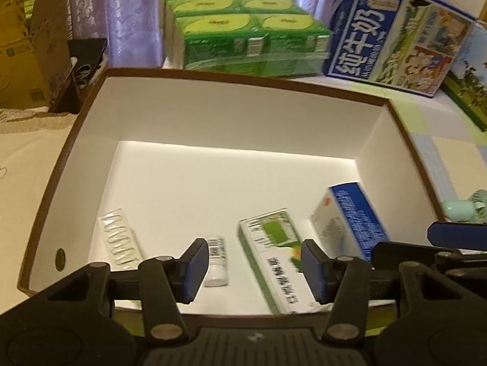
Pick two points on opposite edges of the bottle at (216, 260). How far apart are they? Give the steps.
Real size ≈ 4.9 cm
Edges: (216, 237), (216, 287)
Size in pixels = 287 − 237 = 50 px
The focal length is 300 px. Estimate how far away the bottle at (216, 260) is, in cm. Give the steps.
Distance = focal length × real size ÷ size in pixels = 300 × 4.9 ÷ 50 = 29.4 cm
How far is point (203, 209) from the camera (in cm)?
34.1
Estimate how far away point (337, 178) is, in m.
0.407
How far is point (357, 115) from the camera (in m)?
0.366
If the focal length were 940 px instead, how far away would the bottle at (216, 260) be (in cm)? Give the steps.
Distance = focal length × real size ÷ size in pixels = 940 × 4.9 ÷ 50 = 92.1 cm
